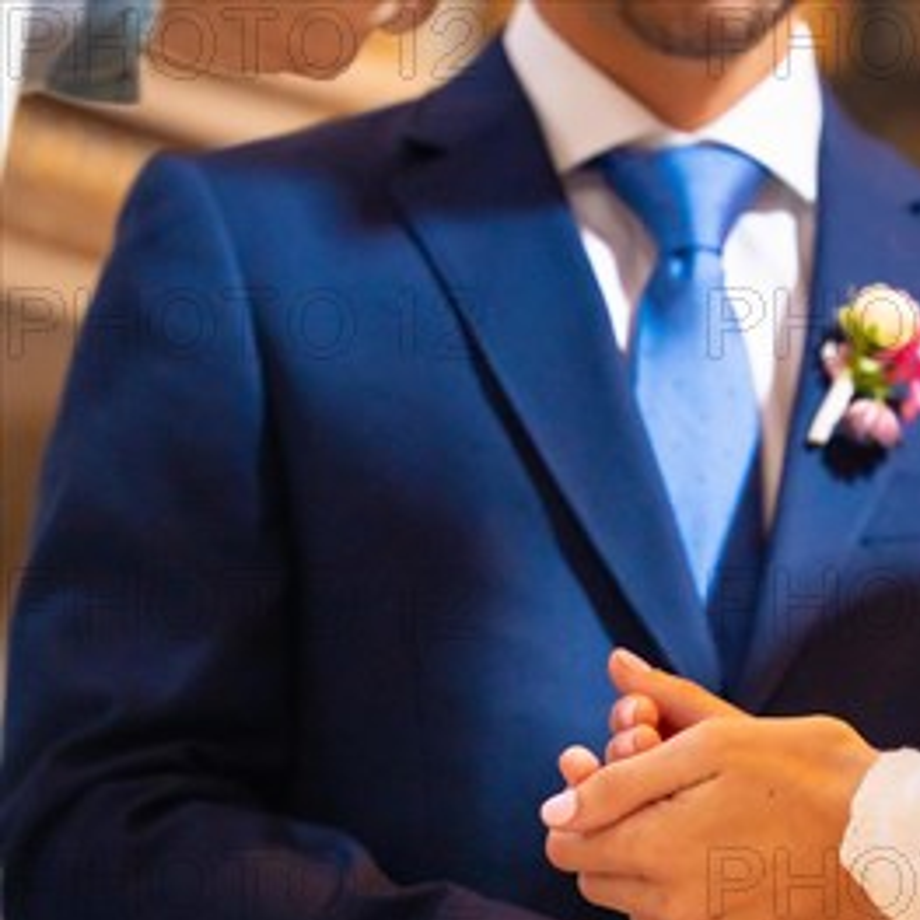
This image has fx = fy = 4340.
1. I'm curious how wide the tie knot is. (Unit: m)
Close to 0.07 meters.
